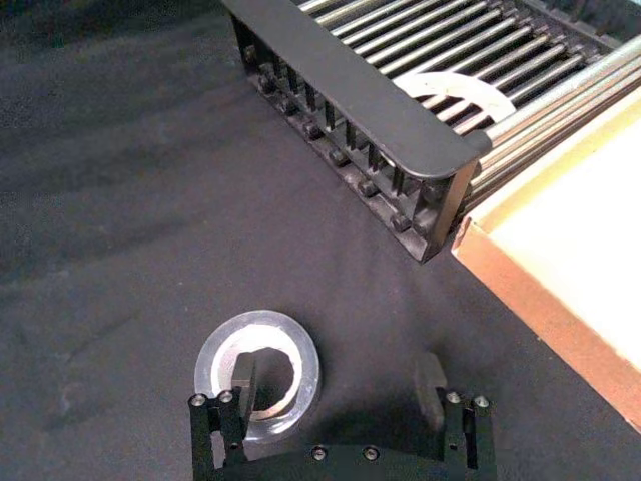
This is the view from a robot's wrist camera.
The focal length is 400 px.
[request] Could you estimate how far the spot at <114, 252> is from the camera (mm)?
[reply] 250 mm
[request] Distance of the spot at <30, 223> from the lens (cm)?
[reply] 26.7 cm
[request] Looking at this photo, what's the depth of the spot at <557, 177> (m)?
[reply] 0.240 m
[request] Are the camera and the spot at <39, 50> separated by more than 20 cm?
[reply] yes
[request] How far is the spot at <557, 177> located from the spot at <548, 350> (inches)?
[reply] 4.3 in
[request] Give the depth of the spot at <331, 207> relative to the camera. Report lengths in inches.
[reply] 9.9 in
